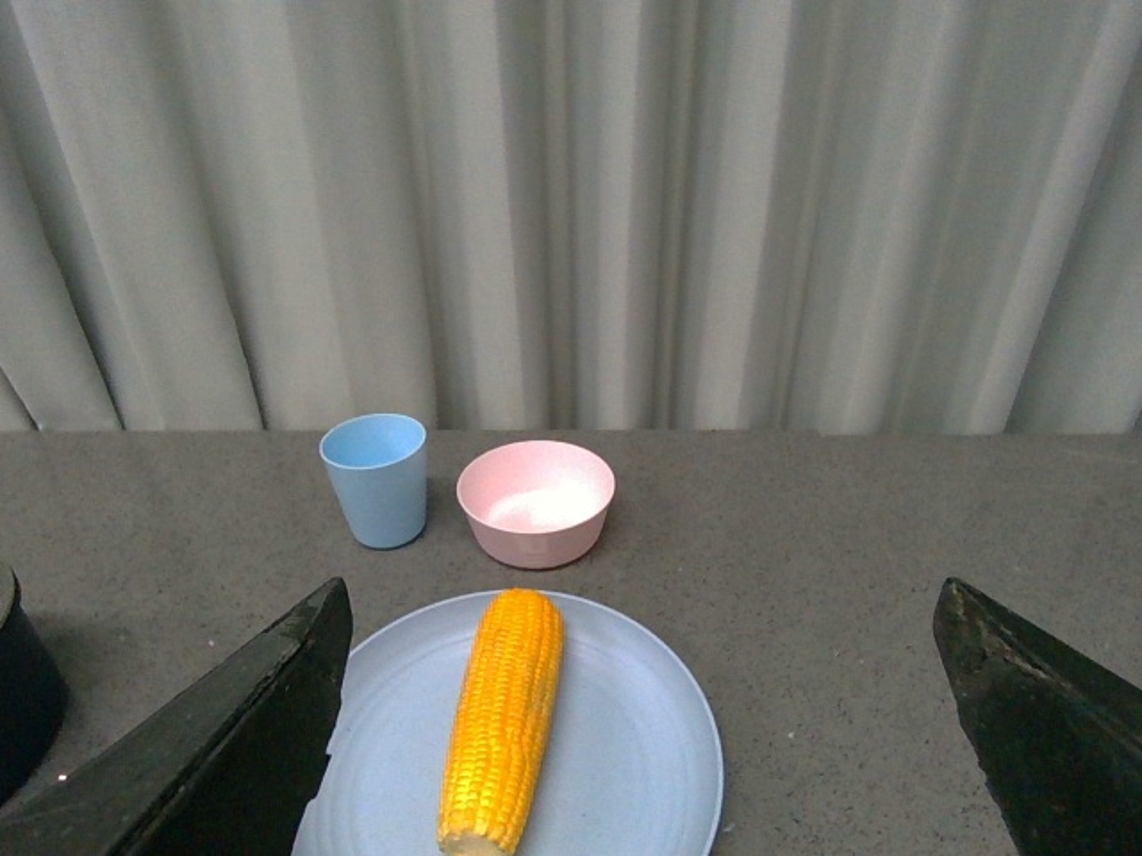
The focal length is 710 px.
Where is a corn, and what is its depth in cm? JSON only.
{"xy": [496, 748], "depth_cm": 34.3}
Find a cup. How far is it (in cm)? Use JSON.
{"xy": [370, 441], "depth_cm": 56.2}
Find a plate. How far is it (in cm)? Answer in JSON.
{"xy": [628, 785], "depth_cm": 36.8}
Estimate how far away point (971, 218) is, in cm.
62.9
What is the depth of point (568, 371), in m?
0.723
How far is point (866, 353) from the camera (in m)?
0.663
